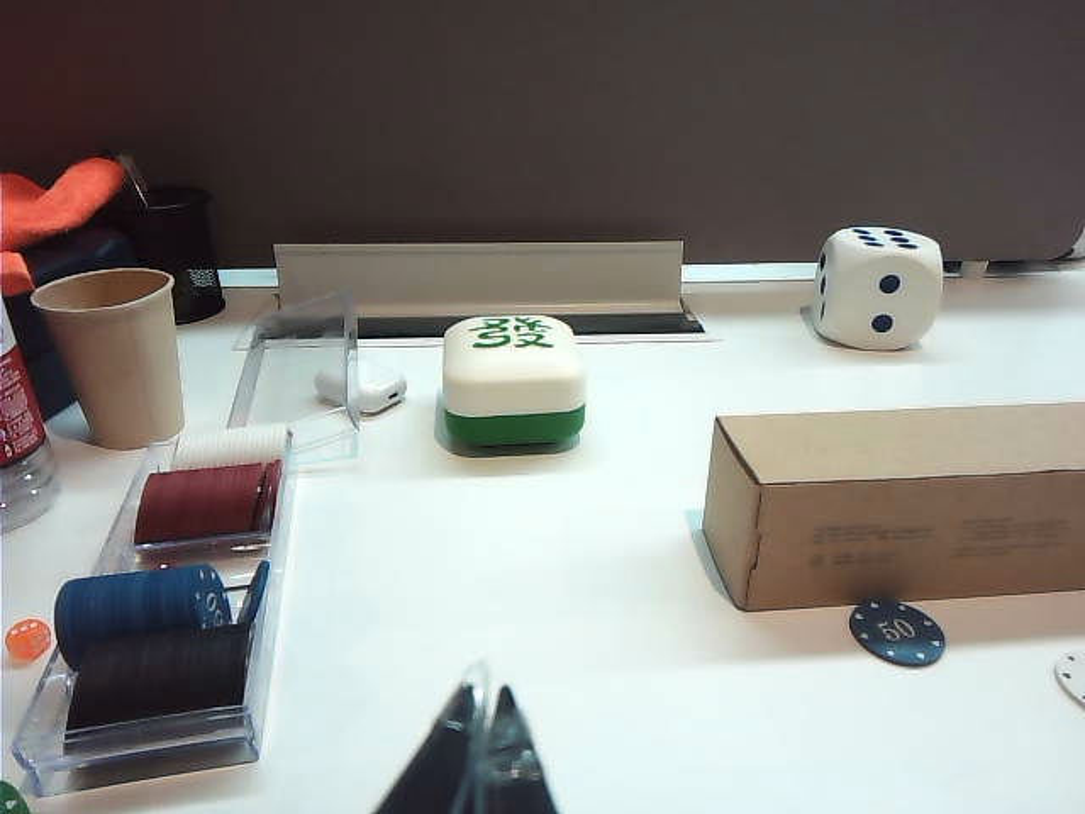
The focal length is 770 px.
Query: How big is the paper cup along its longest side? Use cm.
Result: 10.8 cm
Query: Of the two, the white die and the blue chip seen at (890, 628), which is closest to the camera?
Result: The blue chip
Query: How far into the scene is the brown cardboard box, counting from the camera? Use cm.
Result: 33.2 cm
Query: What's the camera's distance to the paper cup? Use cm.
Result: 42.8 cm
